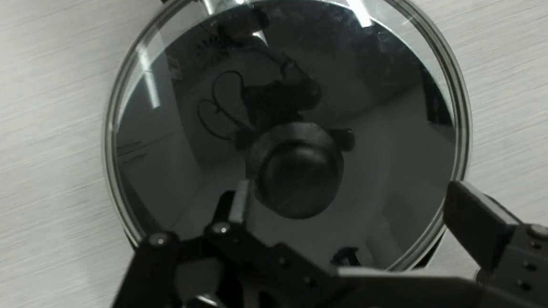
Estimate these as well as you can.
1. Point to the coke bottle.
Not in view.
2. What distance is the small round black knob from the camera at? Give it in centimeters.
19.7 centimeters.
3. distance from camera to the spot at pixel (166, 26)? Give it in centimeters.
22.2 centimeters.
